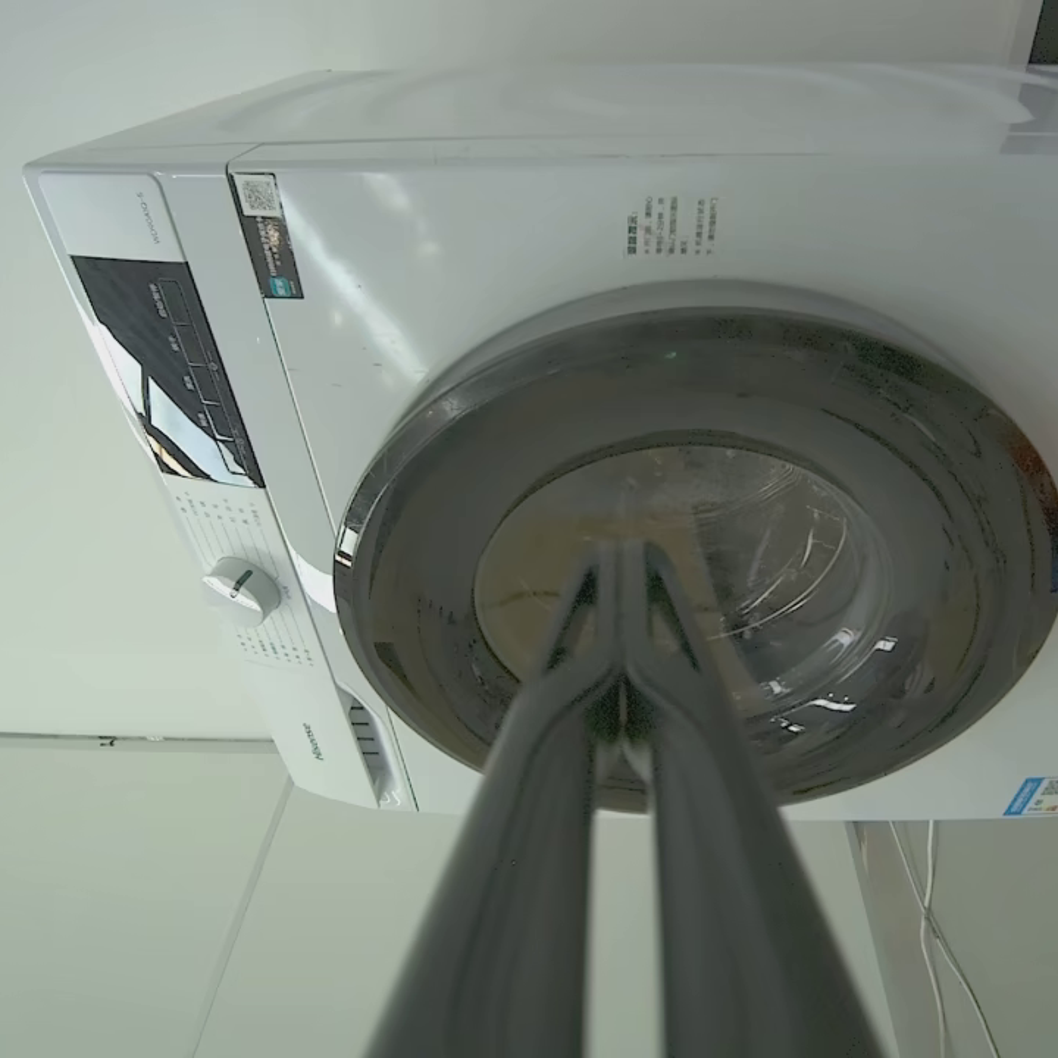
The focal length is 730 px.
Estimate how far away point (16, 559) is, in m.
1.301
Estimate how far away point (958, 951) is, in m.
1.134
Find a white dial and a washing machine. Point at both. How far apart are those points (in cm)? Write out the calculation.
White dial: at (241, 589), depth ≈ 54.1 cm
Washing machine: at (764, 284), depth ≈ 39.2 cm
Gap across the image ≈ 40.3 cm
Depth gap = 54.1 - 39.2 = 14.9 cm
Total distance = √(gap across the image² + depth gap²) = √(40.3² + 14.9²) = 43.0 cm
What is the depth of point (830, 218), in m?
0.374
